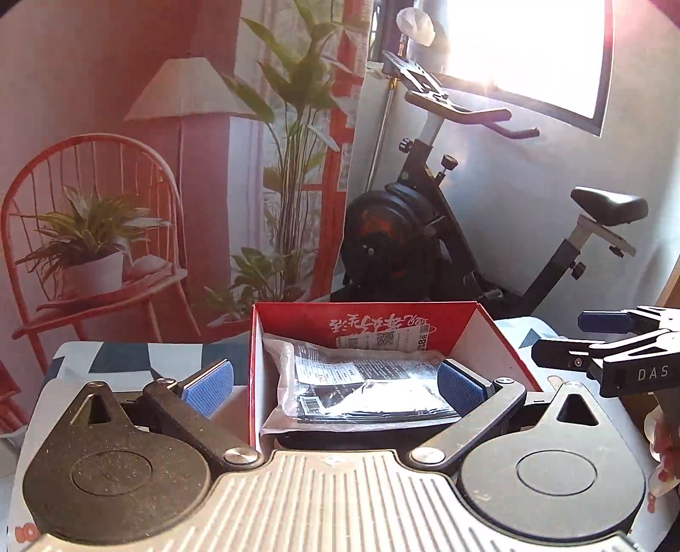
Which of the spot at pixel (494, 195) and the spot at pixel (168, 216) is at the greater distance from the camera? -> the spot at pixel (494, 195)
depth of the spot at pixel (367, 246)
In millimetres, please. -> ~1264 millimetres
How far is the spot at pixel (551, 215) from where the picture was taken (millimetres)? -> ~903 millimetres
How far does the camera sit from the spot at pixel (264, 159) (millimetres)? -> ~693 millimetres
camera to the spot at pixel (378, 84) distance pls
In millimetres, please. -> ~1188 millimetres
What's the camera depth reading for the spot at pixel (563, 133) (millimetres)? -> ~783 millimetres
